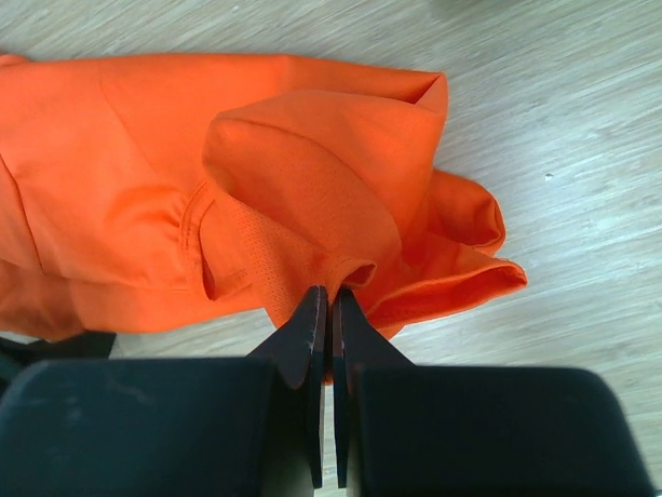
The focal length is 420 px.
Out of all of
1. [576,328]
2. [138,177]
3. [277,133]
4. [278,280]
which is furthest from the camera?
[138,177]

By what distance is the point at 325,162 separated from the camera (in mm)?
189

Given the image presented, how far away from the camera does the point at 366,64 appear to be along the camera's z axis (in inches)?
10.60

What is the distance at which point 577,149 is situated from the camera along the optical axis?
0.833 feet

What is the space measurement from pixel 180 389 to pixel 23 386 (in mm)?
13

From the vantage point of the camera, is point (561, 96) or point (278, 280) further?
point (561, 96)

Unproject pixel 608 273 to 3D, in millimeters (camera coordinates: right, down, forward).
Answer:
(179, 16, 268)

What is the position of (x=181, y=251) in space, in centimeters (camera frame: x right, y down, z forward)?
(-11.2, 0.2, 31.9)

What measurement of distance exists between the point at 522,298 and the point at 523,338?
30mm

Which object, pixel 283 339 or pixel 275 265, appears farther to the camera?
pixel 275 265

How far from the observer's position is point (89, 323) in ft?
1.168

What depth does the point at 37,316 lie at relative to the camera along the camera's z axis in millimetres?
359

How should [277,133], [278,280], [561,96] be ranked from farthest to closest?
[561,96] → [277,133] → [278,280]

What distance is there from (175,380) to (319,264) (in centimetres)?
11.7

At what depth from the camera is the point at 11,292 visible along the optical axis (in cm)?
35.9

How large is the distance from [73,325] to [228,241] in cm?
16.3

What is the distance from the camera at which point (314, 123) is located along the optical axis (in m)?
0.200

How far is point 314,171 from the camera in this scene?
0.184 meters

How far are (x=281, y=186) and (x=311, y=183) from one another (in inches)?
0.54

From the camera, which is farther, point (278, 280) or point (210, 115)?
point (210, 115)

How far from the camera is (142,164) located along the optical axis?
0.301 m

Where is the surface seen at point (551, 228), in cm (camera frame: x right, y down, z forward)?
(14.2, -1.3, 26.9)

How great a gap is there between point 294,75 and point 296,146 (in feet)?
0.322
